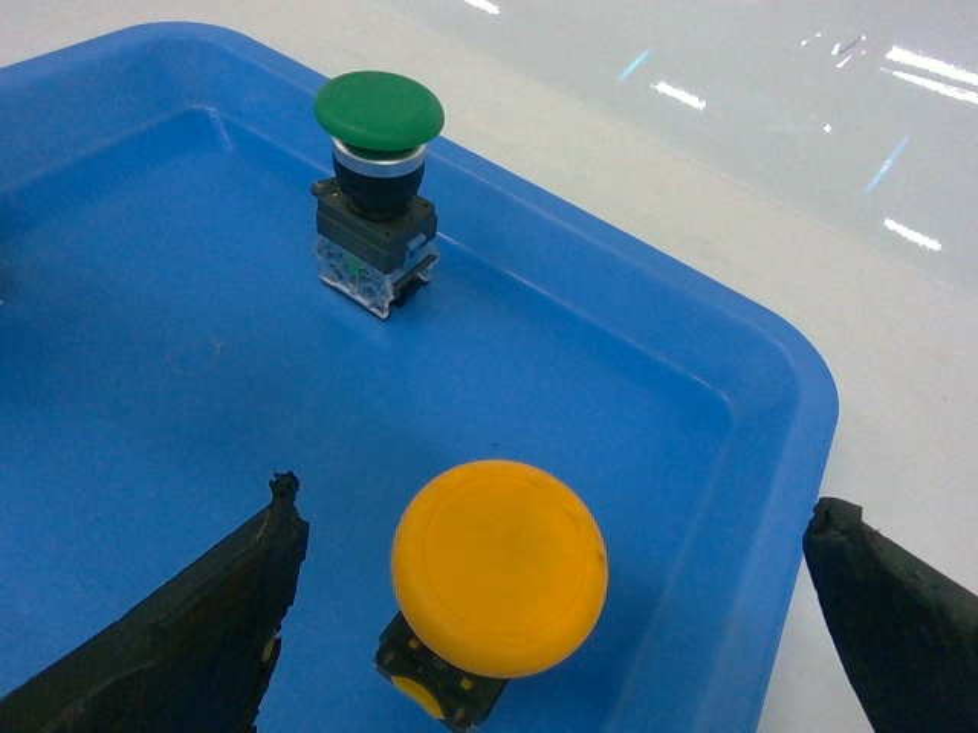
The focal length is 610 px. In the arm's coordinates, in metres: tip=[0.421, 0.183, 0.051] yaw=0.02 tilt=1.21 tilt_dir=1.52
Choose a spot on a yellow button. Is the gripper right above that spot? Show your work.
Yellow button: pixel (500, 568)
Where the gripper would land: (544, 536)
Gap right in the picture ≈ -0.008 m
Gap up in the picture ≈ -0.006 m
Picture right, in the arm's axes = (cos(yaw), sin(yaw)) = (cos(0.02), sin(0.02)) = (1.000, 0.020)
Picture up, in the arm's axes = (-sin(yaw), cos(yaw)) = (-0.020, 1.000)
Move = gap right × picture right + gap up × picture up = -0.008 × (1.000, 0.020) + (-0.006) × (-0.020, 1.000) = (-0.008, -0.006) m
New position = tip + move = (0.421, 0.183) + (-0.008, -0.006) = (0.413, 0.177) m
Distance to move = √((-0.008)² + (-0.006)²) = 0.010 m
Lined up (within 0.02 m)? 0.010 < 0.02, so yes
